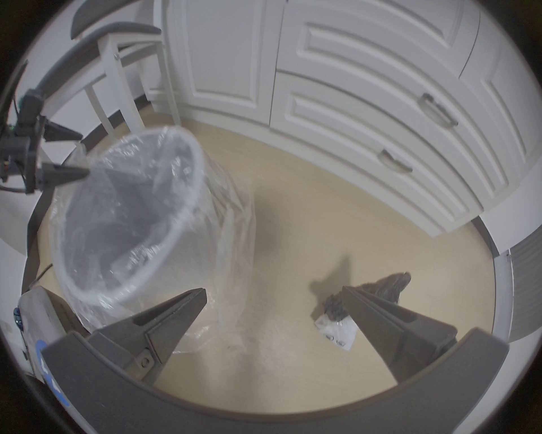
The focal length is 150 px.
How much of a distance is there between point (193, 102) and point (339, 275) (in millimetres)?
806

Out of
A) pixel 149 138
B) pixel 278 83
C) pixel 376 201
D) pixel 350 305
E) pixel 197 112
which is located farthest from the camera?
pixel 197 112

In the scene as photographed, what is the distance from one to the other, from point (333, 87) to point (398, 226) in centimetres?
48.6

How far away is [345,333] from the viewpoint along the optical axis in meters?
0.218

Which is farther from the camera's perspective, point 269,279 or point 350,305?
point 269,279

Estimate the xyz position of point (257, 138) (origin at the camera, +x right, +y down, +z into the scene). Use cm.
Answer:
(-5.0, -30.0, 51.0)

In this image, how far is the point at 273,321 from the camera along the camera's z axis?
0.898ft

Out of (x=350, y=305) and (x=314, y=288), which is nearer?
(x=350, y=305)

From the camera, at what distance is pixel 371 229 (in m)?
0.402

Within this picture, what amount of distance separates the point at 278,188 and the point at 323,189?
145 millimetres

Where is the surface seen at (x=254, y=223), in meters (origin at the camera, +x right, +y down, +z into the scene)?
(-0.043, 0.015, 0.374)

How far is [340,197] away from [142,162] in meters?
0.502

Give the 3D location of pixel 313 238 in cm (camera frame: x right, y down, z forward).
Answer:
(11.1, 5.5, 37.2)

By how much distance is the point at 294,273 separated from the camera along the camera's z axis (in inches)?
12.92

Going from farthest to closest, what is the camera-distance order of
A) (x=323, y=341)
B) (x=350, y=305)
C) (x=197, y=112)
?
(x=197, y=112)
(x=323, y=341)
(x=350, y=305)

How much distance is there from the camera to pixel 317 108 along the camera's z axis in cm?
32.7

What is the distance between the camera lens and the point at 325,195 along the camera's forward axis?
1.442ft

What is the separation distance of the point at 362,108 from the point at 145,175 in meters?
0.475

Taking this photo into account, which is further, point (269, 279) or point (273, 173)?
point (273, 173)

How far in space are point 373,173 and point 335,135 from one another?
6.66 inches

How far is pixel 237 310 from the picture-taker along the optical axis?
0.906ft

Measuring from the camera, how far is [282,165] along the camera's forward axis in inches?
18.76

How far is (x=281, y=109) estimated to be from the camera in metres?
0.373
